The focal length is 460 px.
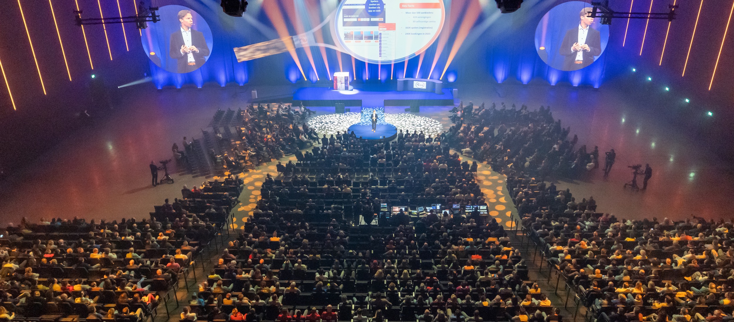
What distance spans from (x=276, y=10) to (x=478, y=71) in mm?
13800

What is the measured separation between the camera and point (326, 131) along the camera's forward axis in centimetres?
2244

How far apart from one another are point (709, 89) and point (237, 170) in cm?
2048

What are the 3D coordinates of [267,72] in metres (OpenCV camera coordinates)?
(-6.71, -5.93, 30.78)

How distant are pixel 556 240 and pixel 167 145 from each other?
16.6m

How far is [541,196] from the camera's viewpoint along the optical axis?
1394cm

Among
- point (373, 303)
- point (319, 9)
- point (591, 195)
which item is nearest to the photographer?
point (373, 303)

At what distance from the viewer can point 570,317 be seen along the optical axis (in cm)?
1052

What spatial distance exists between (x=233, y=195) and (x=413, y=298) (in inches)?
304

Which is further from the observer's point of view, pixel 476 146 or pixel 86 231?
pixel 476 146

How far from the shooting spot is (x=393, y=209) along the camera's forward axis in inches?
562

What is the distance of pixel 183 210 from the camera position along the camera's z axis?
1373 centimetres

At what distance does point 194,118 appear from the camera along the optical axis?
24125 millimetres

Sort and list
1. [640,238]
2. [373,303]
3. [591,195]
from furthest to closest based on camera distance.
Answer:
[591,195], [640,238], [373,303]

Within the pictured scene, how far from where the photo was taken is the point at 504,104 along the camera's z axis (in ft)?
84.3

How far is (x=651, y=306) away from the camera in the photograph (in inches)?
376

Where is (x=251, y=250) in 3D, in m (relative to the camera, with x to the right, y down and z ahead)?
(-2.95, 2.29, 11.62)

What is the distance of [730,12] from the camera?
18.4m

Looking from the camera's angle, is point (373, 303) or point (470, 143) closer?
point (373, 303)

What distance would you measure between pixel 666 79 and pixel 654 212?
11.5 metres

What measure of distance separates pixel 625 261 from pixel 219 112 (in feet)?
64.3

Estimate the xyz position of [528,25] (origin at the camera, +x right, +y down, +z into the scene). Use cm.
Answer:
(1040, -867, 2934)
